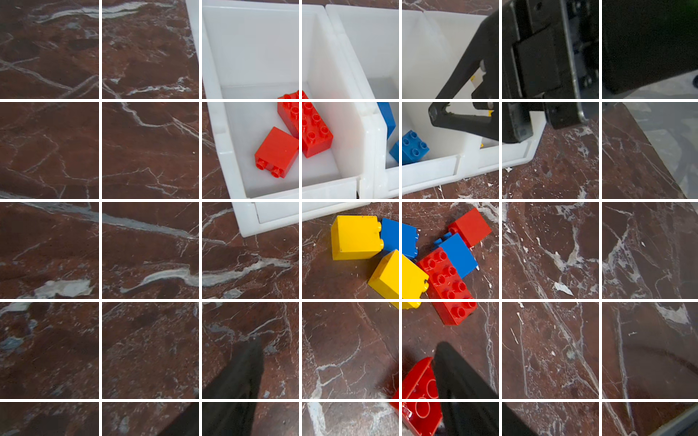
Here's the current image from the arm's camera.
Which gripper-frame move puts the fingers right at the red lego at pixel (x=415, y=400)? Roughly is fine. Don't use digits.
Six centimetres to the right / twelve centimetres down / five centimetres forward
